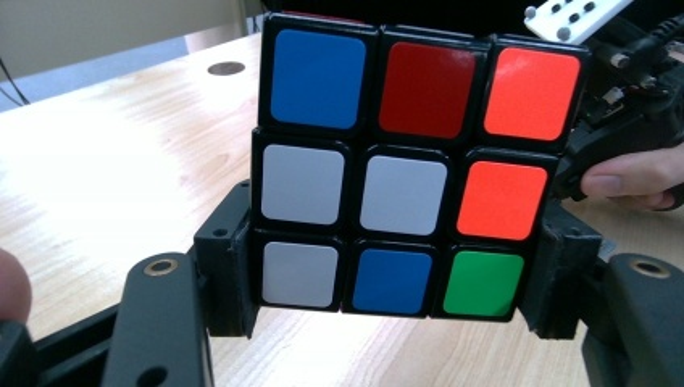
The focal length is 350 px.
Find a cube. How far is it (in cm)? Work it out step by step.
Location: (418, 170)
Opposite edges: (251, 157), (548, 186)
Size in the image = √((548 − 251)² + (186 − 157)²) = 298 px
Physical size ≈ 6.5 cm
Depth = focal length × physical size ÷ size in the image = 350 × 6.5 ÷ 298 = 7.6 cm
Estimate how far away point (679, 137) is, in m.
0.186
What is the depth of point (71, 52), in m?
1.249
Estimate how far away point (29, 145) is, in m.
0.317
